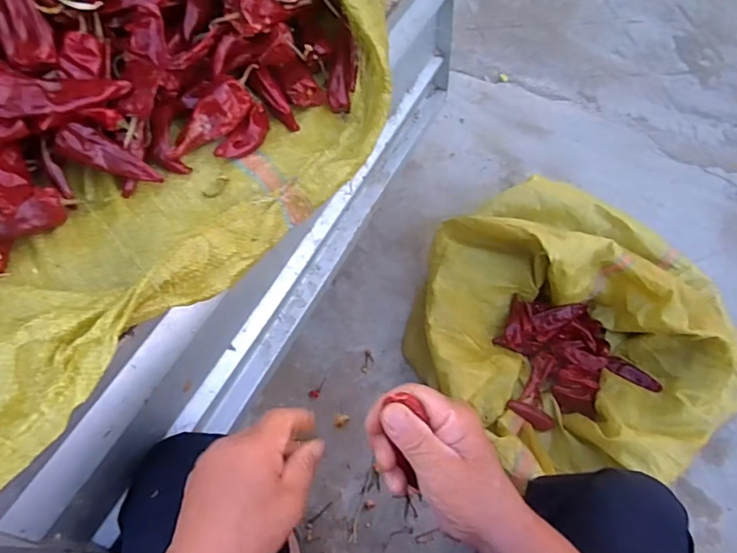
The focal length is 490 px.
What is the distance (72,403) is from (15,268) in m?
0.130

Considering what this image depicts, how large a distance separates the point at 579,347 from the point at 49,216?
943mm

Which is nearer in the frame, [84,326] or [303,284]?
[84,326]

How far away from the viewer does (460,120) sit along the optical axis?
1.348 metres

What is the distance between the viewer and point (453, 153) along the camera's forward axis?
4.224 ft

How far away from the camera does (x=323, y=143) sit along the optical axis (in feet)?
1.716

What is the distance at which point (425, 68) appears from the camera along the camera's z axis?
858 mm

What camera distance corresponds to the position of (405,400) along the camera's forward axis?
355 mm

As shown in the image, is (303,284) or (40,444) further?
(303,284)

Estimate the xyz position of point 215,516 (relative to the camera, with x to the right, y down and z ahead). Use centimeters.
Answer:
(-10.1, 15.9, 32.8)

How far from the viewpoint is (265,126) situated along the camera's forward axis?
50.1 cm

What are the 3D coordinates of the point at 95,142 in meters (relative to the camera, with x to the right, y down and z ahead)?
(-0.224, -0.110, 0.409)

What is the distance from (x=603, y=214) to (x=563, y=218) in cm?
8.7

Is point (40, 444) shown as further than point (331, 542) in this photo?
No

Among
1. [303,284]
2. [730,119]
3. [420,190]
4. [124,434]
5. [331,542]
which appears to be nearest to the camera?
[124,434]

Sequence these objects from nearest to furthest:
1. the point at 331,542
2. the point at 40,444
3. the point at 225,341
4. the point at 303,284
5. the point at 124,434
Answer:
the point at 40,444
the point at 124,434
the point at 225,341
the point at 303,284
the point at 331,542

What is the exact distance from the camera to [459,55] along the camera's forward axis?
4.873ft

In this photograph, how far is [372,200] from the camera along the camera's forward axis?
81.9 centimetres

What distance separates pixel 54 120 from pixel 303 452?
1.070 ft

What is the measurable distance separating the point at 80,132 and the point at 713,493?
3.787ft

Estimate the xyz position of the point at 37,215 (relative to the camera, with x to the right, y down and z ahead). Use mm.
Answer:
(-260, -48, 393)

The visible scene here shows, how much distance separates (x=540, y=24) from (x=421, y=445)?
1.565 m

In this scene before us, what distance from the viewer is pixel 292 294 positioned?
0.728 meters
